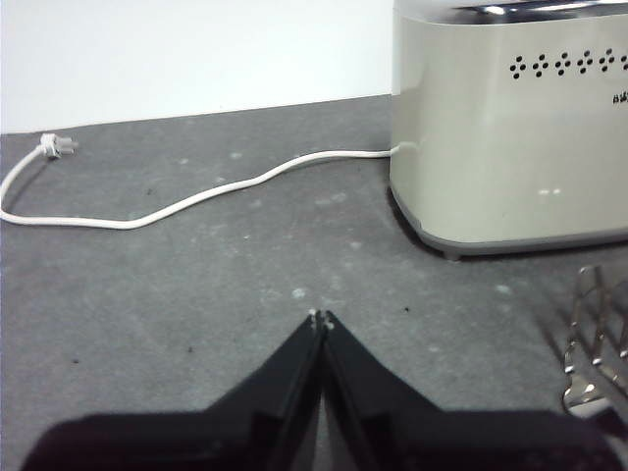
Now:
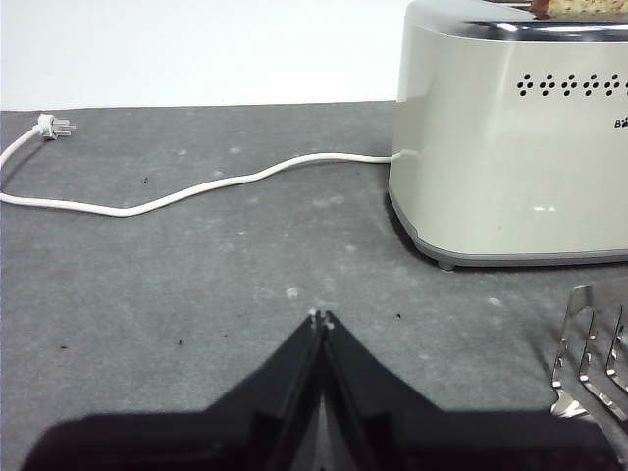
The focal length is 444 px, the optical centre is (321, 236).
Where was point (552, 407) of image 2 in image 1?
[566, 392]
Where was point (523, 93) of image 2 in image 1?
[516, 76]
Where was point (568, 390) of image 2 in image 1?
[582, 373]
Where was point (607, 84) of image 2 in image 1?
[602, 60]
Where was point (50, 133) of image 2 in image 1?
[53, 152]
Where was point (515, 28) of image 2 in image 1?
[503, 11]
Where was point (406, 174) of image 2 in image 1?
[406, 166]
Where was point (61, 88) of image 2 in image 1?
[62, 107]
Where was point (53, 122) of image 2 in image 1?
[55, 140]
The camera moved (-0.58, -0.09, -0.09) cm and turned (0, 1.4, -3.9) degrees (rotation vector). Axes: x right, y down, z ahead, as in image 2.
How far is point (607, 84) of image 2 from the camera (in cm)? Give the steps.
Same point in image 1: (602, 60)
Lens distortion: small
Without the rotation = (602, 60) rotated by (0, -1.4, 3.9) degrees = (598, 82)
Disparity in x = 598 − 607 = -9 px, too small to triangulate
Depth by eye ≈ 26.3 cm
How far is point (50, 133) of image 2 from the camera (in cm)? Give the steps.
Same point in image 1: (53, 152)
Lens distortion: small
Without the rotation = (53, 152) rotated by (0, -1.4, 3.9) degrees = (44, 132)
Disparity in x = 44 − 50 = -6 px, too small to triangulate
Depth by eye ≈ 58.4 cm
